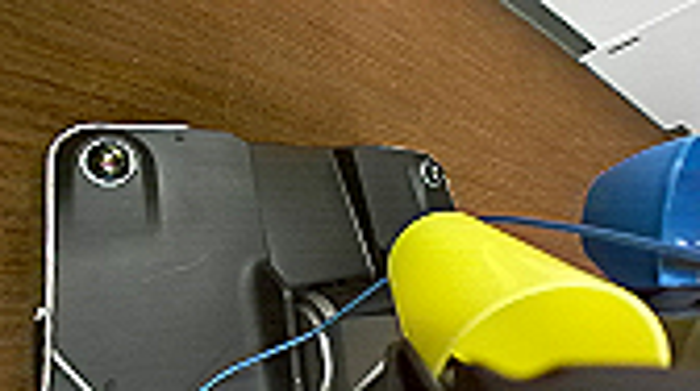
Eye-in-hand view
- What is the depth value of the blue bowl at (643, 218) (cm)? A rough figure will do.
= 26
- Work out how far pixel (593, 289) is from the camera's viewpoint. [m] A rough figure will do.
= 0.14
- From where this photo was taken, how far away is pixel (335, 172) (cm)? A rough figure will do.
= 68
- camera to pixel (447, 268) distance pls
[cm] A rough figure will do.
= 17
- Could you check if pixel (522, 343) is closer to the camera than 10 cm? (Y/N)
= N
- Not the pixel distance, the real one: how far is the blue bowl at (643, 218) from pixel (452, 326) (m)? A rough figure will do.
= 0.20
